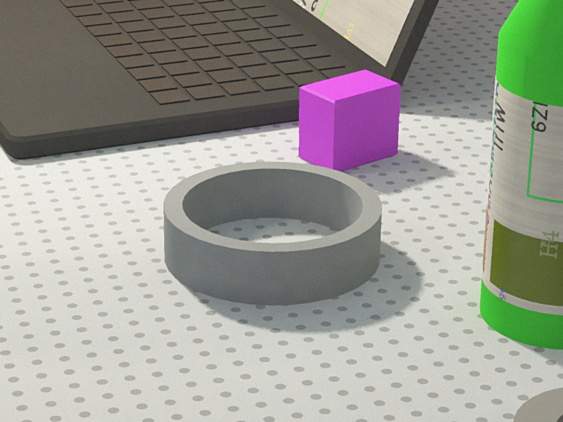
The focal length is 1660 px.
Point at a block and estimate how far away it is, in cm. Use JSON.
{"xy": [349, 120], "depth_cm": 77.8}
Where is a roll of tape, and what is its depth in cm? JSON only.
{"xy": [271, 262], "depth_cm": 65.5}
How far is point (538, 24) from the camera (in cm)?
59.3
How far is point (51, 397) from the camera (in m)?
0.60
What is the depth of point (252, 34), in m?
0.93
